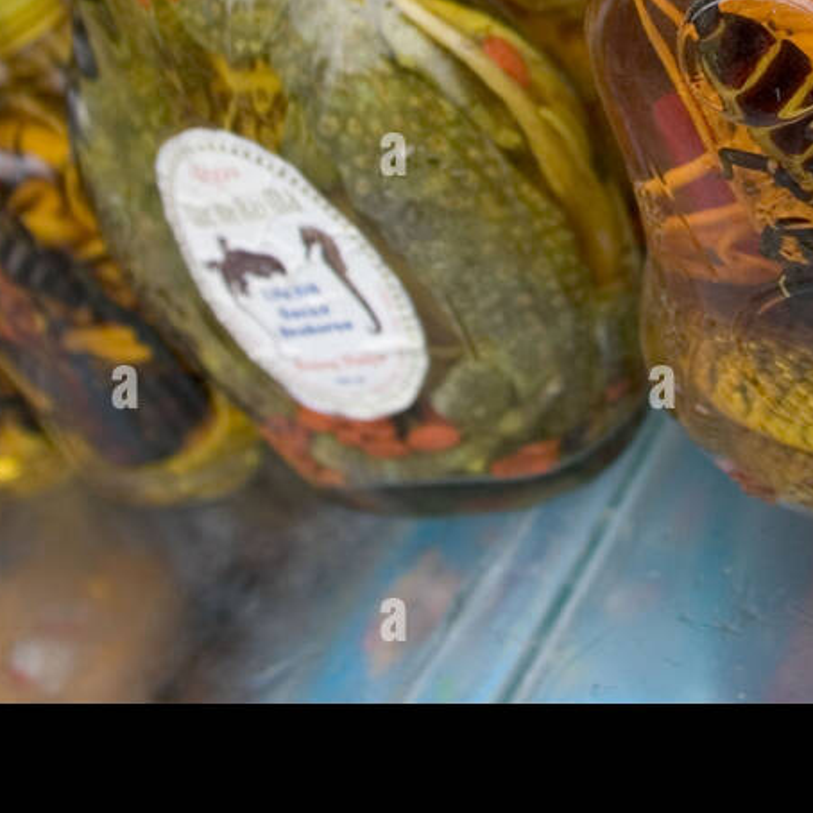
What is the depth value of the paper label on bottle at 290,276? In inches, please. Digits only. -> 24.0
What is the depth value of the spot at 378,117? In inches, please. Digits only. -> 23.3
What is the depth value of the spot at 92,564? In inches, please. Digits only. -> 29.6
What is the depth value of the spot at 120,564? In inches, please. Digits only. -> 29.3
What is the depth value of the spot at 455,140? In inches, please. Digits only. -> 23.5
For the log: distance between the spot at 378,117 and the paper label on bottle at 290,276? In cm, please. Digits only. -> 4.4
